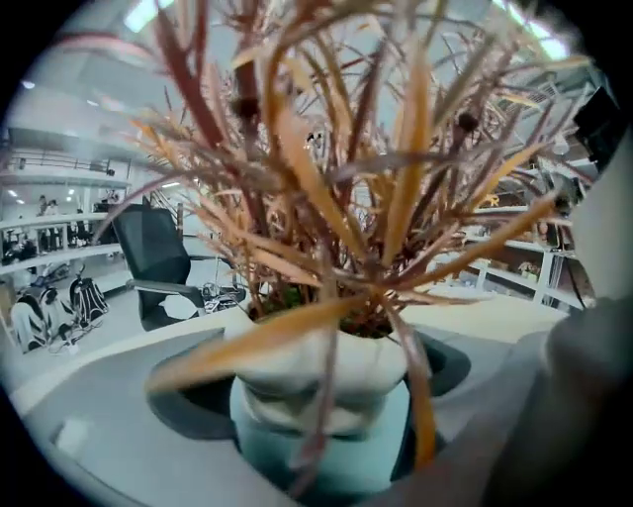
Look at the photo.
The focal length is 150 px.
From the lens, the point at (189, 312) is about 54.2 cm away.
